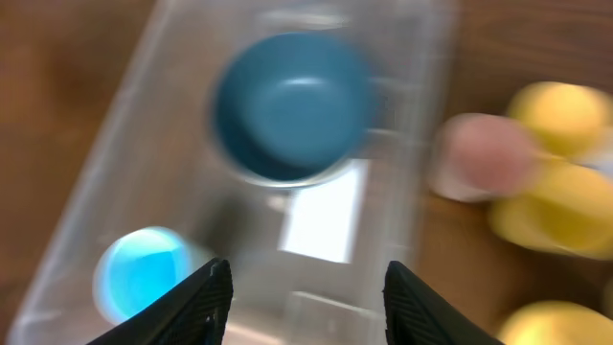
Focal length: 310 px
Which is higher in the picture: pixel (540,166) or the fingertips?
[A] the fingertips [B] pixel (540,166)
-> [B]
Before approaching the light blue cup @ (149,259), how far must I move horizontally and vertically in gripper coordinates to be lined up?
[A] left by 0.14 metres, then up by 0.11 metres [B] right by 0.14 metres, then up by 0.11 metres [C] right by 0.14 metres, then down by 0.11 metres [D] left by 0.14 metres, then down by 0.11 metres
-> [D]
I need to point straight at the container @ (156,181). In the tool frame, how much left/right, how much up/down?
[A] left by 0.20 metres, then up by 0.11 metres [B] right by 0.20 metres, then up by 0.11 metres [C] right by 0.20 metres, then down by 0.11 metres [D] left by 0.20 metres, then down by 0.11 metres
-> [D]
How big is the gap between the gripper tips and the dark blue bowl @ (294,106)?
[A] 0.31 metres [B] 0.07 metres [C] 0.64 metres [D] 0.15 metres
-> [A]
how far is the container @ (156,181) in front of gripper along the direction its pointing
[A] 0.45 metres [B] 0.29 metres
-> [B]
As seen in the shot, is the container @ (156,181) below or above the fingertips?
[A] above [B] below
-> [A]
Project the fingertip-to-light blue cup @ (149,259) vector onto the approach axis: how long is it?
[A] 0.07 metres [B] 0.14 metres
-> [B]
